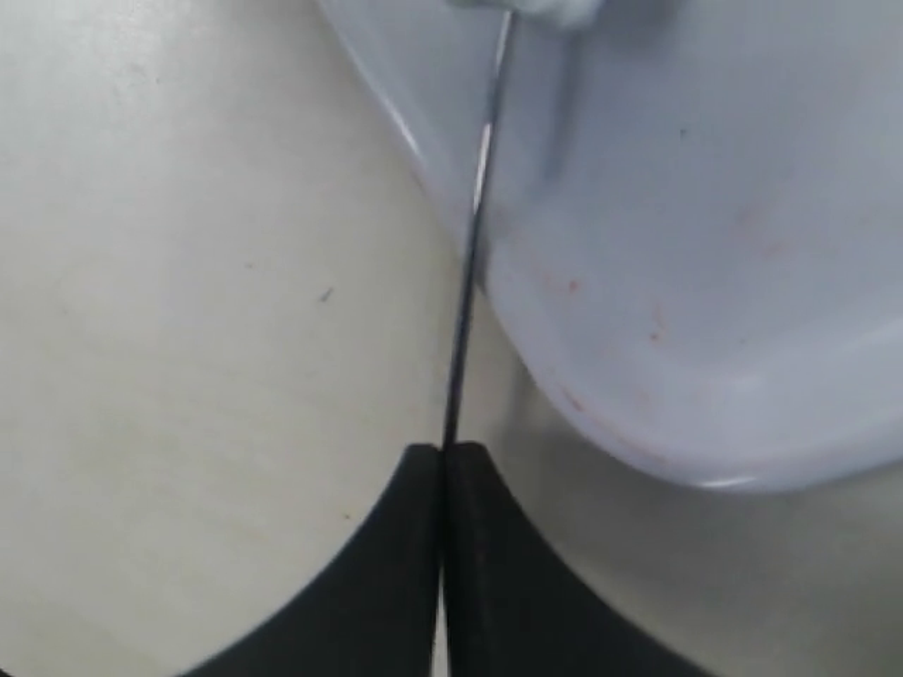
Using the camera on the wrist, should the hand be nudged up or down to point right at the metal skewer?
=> up
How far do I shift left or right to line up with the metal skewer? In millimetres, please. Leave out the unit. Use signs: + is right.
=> 3
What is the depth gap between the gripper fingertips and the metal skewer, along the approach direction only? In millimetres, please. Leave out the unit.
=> 18
